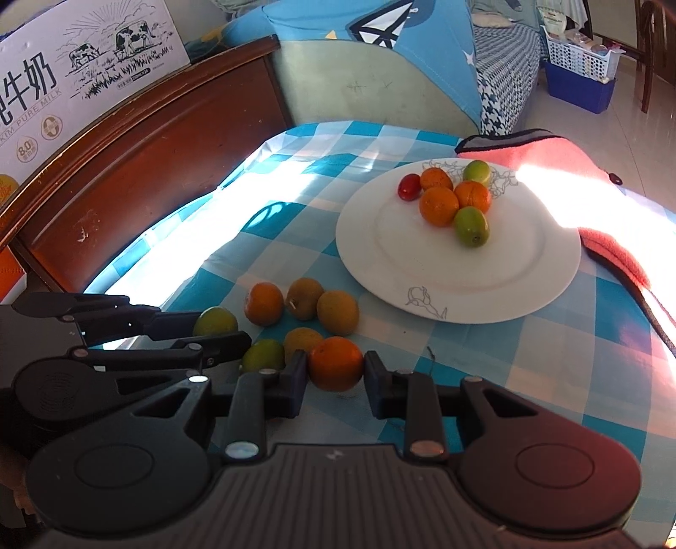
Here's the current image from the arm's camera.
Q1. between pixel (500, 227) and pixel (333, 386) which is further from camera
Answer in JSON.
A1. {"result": "pixel (500, 227)"}

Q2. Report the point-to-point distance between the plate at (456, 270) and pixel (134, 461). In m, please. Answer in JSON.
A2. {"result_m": 0.218}

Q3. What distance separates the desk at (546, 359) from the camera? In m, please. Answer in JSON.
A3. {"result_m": 0.161}

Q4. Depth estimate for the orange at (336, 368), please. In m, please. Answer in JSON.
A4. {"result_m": 0.134}

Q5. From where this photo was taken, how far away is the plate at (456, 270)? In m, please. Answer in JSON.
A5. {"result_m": 0.216}

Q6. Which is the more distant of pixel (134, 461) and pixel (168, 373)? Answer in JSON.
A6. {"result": "pixel (168, 373)"}

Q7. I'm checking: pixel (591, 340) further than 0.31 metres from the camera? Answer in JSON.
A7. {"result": false}

